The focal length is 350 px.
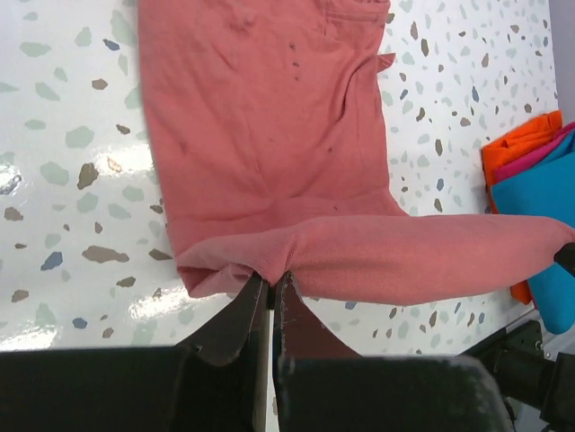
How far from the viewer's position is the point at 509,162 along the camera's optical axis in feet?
1.504

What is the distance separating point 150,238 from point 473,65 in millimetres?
451

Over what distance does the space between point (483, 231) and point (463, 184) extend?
284mm

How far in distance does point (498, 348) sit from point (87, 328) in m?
0.497

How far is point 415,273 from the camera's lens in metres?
0.170

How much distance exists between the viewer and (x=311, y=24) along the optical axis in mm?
330

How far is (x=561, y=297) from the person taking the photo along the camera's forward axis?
0.423 metres

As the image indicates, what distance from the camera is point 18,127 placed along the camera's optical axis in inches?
9.27

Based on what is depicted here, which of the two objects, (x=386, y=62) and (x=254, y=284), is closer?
(x=254, y=284)

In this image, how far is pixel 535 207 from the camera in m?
0.420

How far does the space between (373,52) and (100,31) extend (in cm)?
25.2

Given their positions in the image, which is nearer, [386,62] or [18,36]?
[18,36]

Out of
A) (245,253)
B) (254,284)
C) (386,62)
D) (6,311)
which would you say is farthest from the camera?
(386,62)

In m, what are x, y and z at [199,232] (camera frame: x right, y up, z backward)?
(-0.075, -0.011, -0.280)

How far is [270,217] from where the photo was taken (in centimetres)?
30.9

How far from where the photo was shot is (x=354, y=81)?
1.158ft

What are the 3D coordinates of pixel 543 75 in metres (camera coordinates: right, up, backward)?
(0.385, 0.221, -0.533)

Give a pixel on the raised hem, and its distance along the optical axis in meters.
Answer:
(422,256), 0.171 meters
